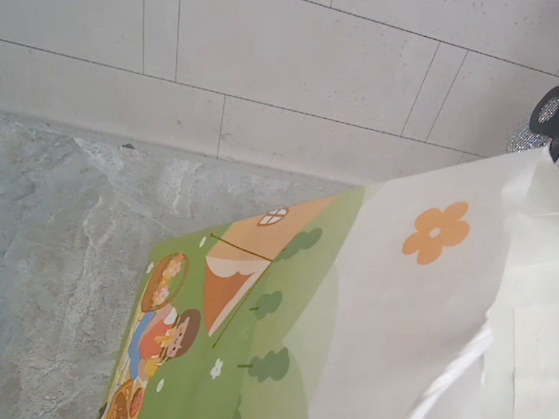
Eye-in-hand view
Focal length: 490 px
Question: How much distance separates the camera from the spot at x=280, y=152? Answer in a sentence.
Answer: In camera coordinates, the spot at x=280, y=152 has a depth of 26.9 inches.

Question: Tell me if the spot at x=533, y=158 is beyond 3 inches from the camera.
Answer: Yes

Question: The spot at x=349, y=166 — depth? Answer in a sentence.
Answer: In this image, the depth of the spot at x=349, y=166 is roughly 27.4 inches.

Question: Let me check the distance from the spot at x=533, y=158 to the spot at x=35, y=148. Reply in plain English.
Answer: Straight-line distance, the spot at x=533, y=158 to the spot at x=35, y=148: 22.7 inches.

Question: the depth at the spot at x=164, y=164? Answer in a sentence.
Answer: From the lens, the spot at x=164, y=164 is about 24.6 inches away.

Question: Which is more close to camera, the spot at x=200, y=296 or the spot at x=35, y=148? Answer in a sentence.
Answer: Between the spot at x=200, y=296 and the spot at x=35, y=148, the one closer to the camera is the spot at x=200, y=296.

